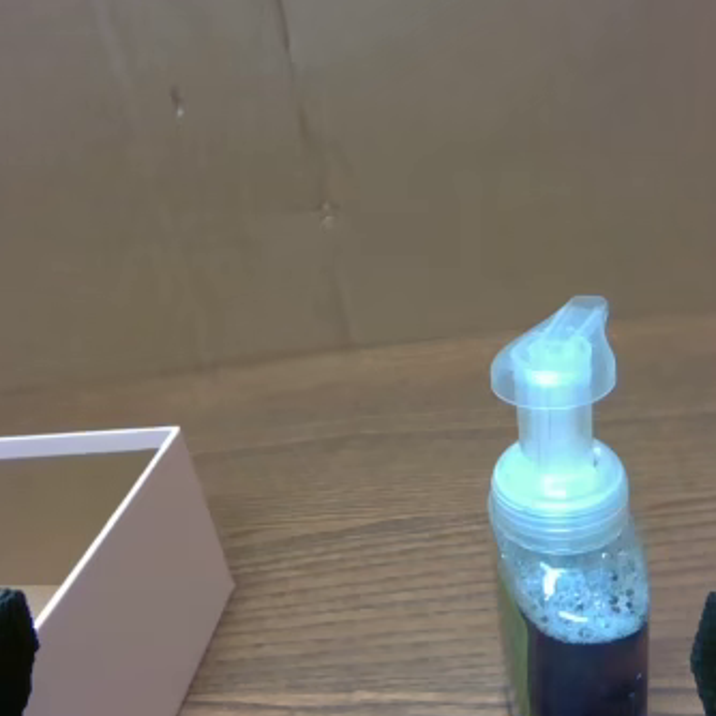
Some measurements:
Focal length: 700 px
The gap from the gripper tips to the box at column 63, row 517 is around 33 cm.
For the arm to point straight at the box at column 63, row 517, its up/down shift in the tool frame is 16 cm down.
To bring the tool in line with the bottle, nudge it right.
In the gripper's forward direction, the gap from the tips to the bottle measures 9 cm.
